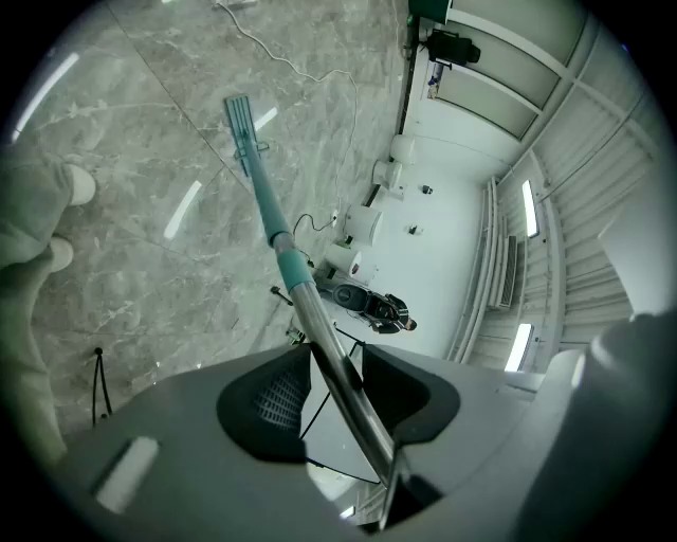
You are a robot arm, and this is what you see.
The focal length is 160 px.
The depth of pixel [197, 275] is 60 cm.
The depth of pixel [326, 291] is 214 cm.
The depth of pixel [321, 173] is 116 cm.
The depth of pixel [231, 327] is 96 cm.
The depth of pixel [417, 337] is 244 cm.
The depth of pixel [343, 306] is 192 cm.
